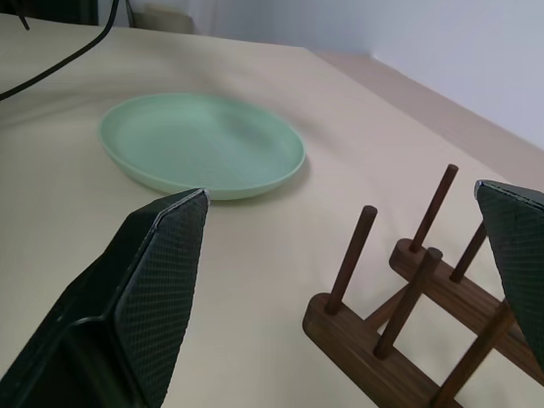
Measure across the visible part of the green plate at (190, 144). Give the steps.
Physical span ≈ 18.3 cm
Edge pixels: (99, 131), (303, 161)
Span in pixels = sqrt((303 - 99)^2 + (161 - 131)^2) = 206 px
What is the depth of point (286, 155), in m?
0.41
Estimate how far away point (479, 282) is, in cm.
29.9
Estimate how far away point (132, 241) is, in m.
0.07
